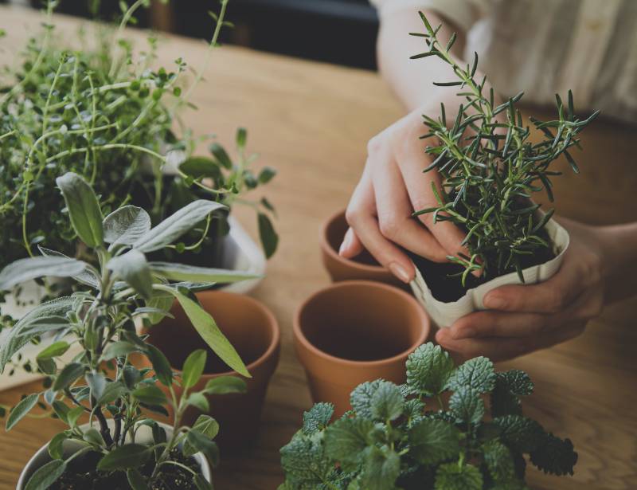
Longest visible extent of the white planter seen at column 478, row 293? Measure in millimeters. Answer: Estimated 94 millimeters.
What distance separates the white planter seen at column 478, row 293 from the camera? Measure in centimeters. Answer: Somewhere near 61.1 centimeters.
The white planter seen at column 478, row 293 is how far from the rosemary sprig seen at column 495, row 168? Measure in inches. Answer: My estimate is 3.6 inches.
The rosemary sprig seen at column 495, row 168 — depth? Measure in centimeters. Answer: Its depth is about 55.6 centimeters.
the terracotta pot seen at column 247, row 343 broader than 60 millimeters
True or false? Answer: True.
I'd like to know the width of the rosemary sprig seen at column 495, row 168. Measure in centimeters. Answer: Something like 11.9 centimeters.
